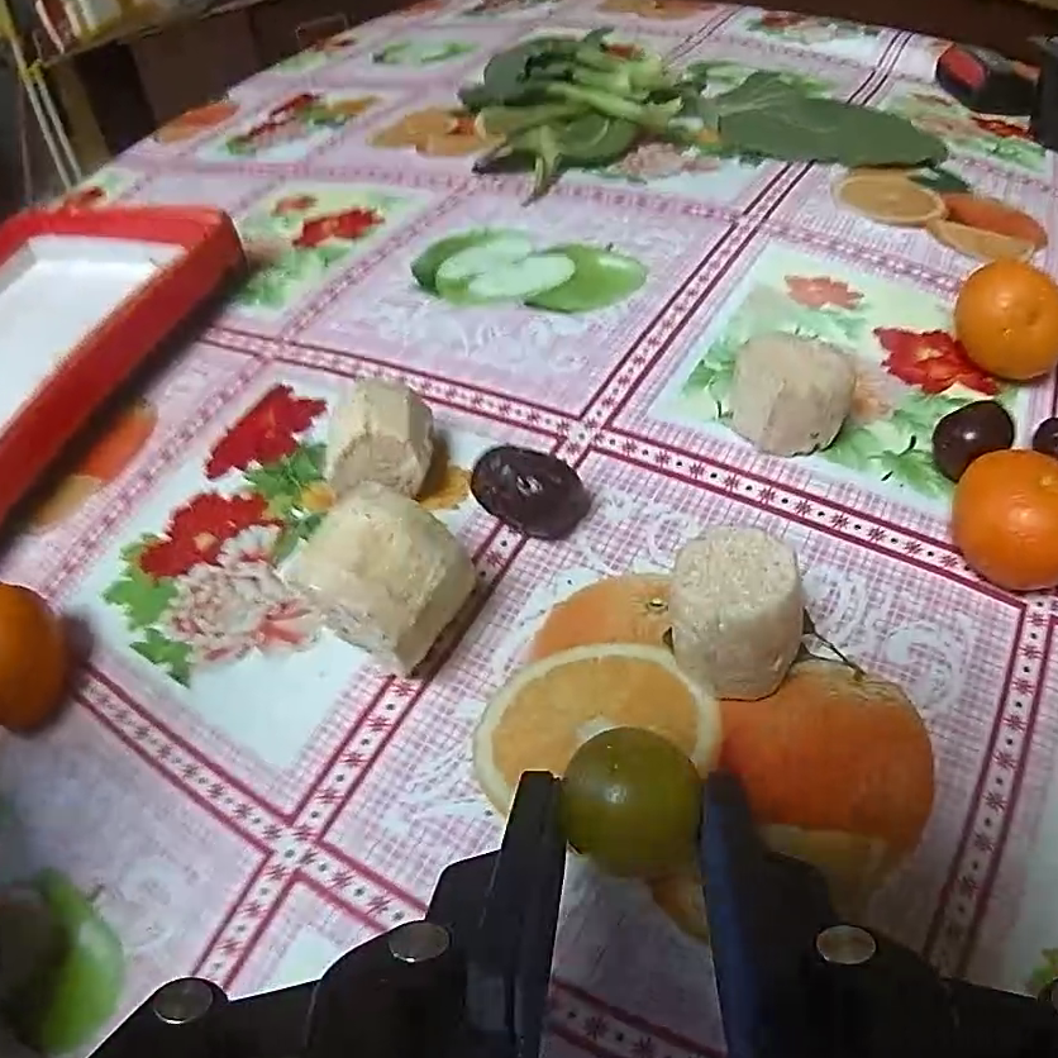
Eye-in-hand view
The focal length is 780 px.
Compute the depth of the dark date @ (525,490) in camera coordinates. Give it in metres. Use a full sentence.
The dark date @ (525,490) appears at a camera distance of 0.170 m.
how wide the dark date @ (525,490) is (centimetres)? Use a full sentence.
The real width of the dark date @ (525,490) is roughly 1.8 cm.
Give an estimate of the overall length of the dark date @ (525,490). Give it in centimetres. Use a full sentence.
The real-world length of the dark date @ (525,490) comes to approximately 2.7 cm.
